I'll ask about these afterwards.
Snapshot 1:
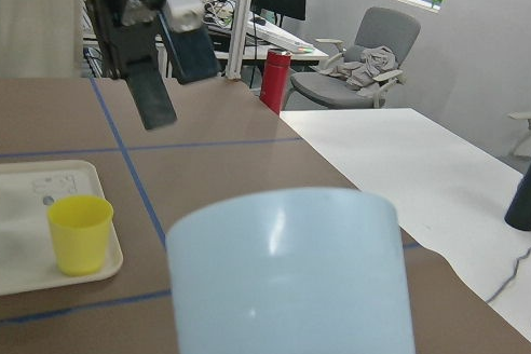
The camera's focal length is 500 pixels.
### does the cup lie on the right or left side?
Left

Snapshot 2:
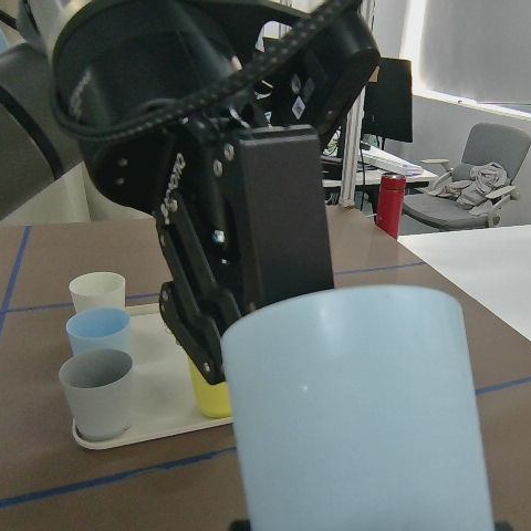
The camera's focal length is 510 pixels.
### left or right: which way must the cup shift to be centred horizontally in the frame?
Right

